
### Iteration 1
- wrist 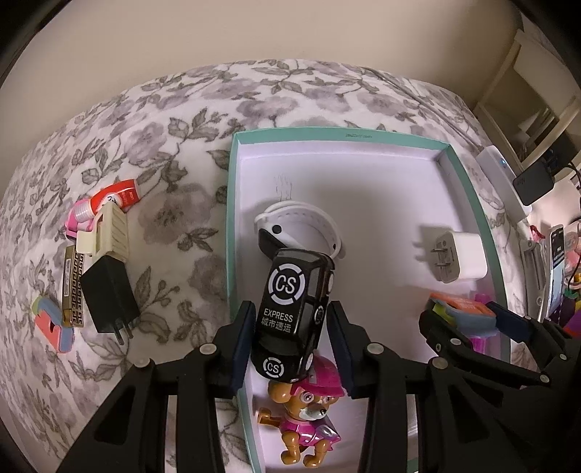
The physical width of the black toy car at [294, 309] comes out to 3.1 centimeters.
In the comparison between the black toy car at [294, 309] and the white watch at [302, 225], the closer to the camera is the black toy car.

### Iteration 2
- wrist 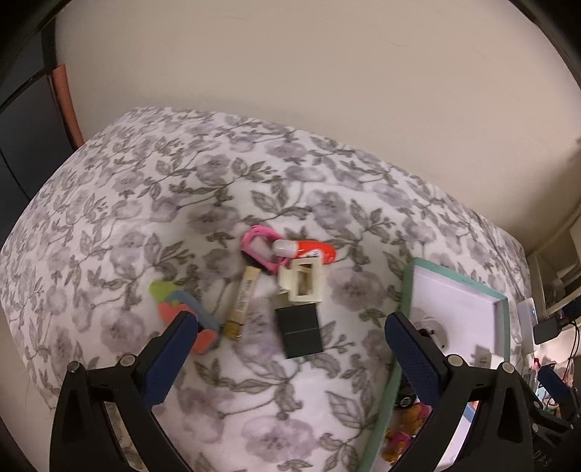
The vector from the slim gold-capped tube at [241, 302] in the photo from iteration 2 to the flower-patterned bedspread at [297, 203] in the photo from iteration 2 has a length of 17.0 centimeters.
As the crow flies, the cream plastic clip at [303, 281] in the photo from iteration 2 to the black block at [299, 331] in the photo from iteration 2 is 5.4 centimeters.
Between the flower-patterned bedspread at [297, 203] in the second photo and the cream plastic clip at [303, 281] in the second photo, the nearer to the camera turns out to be the cream plastic clip.
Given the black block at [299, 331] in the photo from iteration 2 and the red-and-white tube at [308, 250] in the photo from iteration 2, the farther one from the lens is the red-and-white tube.
